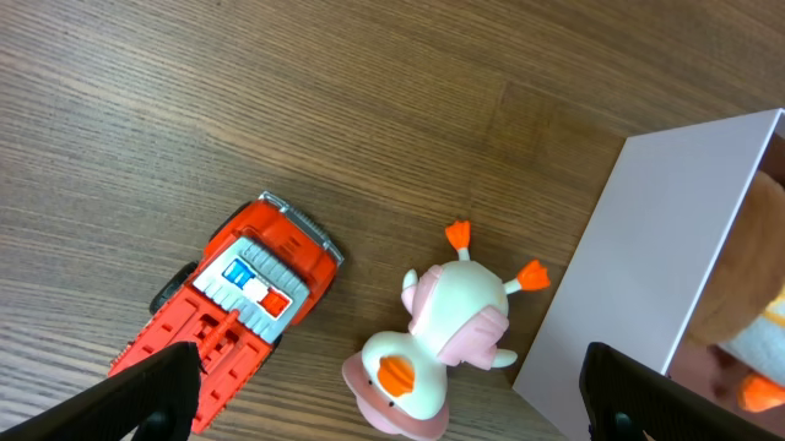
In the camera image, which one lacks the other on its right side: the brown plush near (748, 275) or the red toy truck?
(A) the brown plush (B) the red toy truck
A

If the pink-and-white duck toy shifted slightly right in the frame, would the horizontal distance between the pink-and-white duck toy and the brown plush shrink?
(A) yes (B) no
A

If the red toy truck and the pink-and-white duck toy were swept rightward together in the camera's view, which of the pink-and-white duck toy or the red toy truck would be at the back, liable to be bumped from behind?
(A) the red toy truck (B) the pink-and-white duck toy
A

